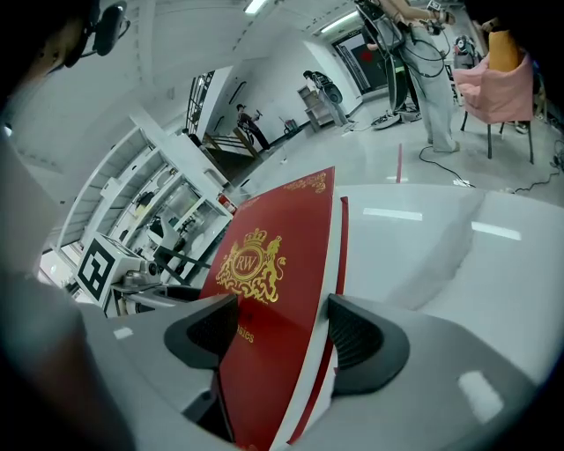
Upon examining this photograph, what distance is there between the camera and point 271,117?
3.73 m

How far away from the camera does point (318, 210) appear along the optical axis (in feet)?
0.33

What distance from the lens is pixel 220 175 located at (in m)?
3.59

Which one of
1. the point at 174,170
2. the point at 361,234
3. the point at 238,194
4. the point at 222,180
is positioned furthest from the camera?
the point at 222,180

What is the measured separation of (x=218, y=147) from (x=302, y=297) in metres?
6.46

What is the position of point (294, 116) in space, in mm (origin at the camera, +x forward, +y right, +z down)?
(3398, 401, -3444)

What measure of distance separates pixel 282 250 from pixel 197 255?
183.8 cm

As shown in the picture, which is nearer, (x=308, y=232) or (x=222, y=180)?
(x=308, y=232)

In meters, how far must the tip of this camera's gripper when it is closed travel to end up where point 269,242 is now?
0.04

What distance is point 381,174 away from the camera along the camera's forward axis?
2.734 ft

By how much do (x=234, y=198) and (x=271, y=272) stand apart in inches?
95.06

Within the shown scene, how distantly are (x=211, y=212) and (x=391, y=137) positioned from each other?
2.72 meters

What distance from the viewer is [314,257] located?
0.284 ft

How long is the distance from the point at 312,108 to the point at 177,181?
11.845 ft

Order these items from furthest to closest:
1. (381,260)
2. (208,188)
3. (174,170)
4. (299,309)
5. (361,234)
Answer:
1. (208,188)
2. (174,170)
3. (361,234)
4. (381,260)
5. (299,309)

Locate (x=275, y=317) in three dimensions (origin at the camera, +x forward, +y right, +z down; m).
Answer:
(0.079, -0.004, 0.059)

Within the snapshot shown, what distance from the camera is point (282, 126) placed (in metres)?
3.90

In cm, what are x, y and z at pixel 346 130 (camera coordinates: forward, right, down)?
(194.7, 116.8, -175.8)

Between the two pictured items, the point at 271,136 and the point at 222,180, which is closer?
the point at 222,180

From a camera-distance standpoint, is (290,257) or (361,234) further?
(361,234)

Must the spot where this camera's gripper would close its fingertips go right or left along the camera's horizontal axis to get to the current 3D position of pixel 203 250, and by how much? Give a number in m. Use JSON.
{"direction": "left", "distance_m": 1.004}

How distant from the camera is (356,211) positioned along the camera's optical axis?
23.5 cm

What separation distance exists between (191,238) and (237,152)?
4.03 meters

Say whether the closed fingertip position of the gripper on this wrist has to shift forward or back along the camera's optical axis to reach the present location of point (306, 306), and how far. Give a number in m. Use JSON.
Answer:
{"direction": "back", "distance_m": 0.035}

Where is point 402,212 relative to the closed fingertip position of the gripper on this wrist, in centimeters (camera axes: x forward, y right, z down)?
(6.8, 20.4, -7.9)

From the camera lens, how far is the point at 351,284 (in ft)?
0.53

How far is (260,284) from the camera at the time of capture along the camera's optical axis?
0.10m
